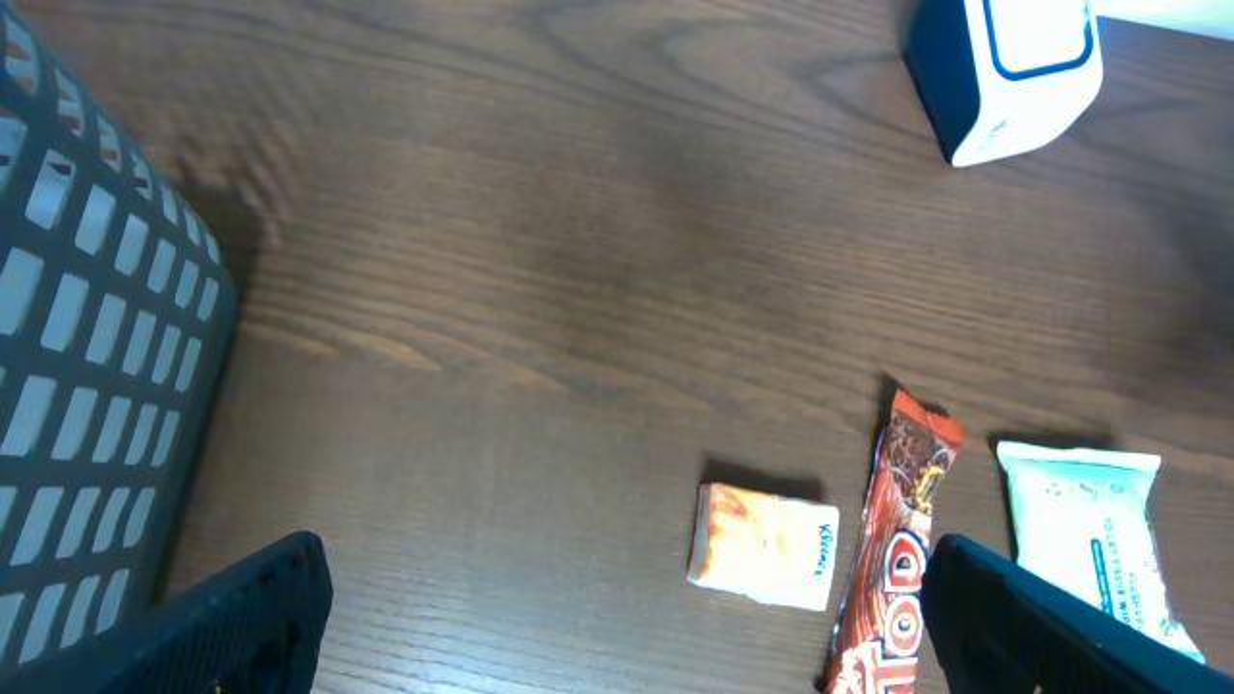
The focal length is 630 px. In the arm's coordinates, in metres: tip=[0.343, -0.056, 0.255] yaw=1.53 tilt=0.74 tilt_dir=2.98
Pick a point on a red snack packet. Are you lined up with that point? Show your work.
Red snack packet: pixel (880, 629)
Spot straight below the gripper: (565, 536)
Error right in the picture ≈ 0.167 m
Error up in the picture ≈ -0.046 m
Picture right, in the arm's axes = (cos(yaw), sin(yaw)) = (cos(1.53), sin(1.53)) = (0.041, 0.999)
Picture up, in the arm's axes = (-sin(yaw), cos(yaw)) = (-0.999, 0.041)
Move = error right × picture right + error up × picture up = 0.167 × (0.041, 0.999) + (-0.046) × (-0.999, 0.041) = (0.053, 0.165) m
Target = tip + move = (0.343, -0.056) + (0.053, 0.165) = (0.396, 0.109) m
Length of the move = √(0.053² + 0.165²) = 0.173 m
Lined up (within 0.02 m)? 0.173 ≥ 0.02, so no
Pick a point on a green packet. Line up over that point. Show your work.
Green packet: pixel (1076, 488)
Spot straight below the gripper: (565, 536)
Error right in the picture ≈ 0.290 m
Error up in the picture ≈ 0.028 m
Picture right, in the arm's axes = (cos(yaw), sin(yaw)) = (cos(1.53), sin(1.53)) = (0.041, 0.999)
Picture up, in the arm's axes = (-sin(yaw), cos(yaw)) = (-0.999, 0.041)
Move = error right × picture right + error up × picture up = 0.290 × (0.041, 0.999) + 0.028 × (-0.999, 0.041) = (-0.016, 0.291) m
Target = tip + move = (0.343, -0.056) + (-0.016, 0.291) = (0.327, 0.235) m
Length of the move = √((-0.016)² + 0.291²) = 0.291 m
Lined up before moving (within 0.02 m)? 0.291 ≥ 0.02, so no
